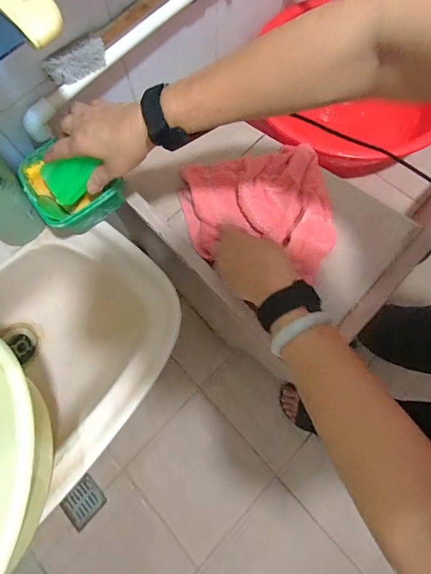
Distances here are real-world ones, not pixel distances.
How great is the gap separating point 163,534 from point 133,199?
1.059 m

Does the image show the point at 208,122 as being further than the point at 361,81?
Yes

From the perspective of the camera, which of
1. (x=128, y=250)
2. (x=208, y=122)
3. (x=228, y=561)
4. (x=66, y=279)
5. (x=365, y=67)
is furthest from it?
(x=228, y=561)

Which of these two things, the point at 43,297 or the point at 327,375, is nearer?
the point at 327,375

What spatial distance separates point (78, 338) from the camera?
2.093 feet

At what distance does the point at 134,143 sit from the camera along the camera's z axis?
14.55 inches

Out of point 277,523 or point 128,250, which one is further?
point 277,523

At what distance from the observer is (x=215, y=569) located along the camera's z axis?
1.249 metres

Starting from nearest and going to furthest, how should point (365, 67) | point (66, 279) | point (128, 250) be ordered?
1. point (365, 67)
2. point (128, 250)
3. point (66, 279)

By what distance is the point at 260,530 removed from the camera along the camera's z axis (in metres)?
1.261

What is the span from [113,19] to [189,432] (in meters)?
1.121

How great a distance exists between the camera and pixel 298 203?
61.4 centimetres

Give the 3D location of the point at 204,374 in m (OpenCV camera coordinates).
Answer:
(-0.039, 0.236, 1.263)

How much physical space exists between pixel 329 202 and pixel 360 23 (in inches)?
14.53

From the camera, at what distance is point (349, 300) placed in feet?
1.827

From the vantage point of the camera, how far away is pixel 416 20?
24.1 cm

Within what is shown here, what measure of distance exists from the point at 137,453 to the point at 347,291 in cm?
94.0

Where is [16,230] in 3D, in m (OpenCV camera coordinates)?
(-0.286, -0.086, 0.537)

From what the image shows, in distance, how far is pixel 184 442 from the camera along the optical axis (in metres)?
1.273

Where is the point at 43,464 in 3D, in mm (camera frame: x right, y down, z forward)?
(-203, 196, 504)

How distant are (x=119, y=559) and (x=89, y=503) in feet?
0.511

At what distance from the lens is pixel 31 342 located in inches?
26.26

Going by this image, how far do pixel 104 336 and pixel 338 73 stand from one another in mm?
477
